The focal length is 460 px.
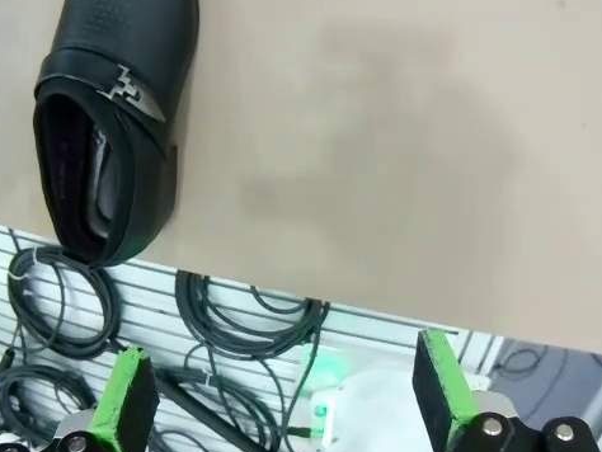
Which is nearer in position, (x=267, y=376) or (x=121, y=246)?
(x=121, y=246)

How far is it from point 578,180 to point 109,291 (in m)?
0.535

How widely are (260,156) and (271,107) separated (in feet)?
0.122

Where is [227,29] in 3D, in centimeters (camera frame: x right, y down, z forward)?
(-5.0, -13.8, 30.1)

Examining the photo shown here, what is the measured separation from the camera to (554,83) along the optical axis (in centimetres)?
28.2

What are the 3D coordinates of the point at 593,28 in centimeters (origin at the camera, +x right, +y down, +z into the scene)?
(21.0, -14.3, 26.2)

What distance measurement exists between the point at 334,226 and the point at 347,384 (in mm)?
276

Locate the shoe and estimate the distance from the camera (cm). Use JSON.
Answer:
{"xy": [113, 97], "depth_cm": 24.7}

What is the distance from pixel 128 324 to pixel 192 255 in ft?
0.920

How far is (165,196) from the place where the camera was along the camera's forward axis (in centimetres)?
32.0

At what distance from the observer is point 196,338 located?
0.560m

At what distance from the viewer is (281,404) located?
23.42 inches

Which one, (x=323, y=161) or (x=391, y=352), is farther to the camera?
(x=391, y=352)

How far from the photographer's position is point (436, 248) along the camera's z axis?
1.107 feet

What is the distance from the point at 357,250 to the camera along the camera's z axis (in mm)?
347

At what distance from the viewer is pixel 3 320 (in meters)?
0.617

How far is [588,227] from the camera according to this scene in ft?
1.026

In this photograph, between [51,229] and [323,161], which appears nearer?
[323,161]
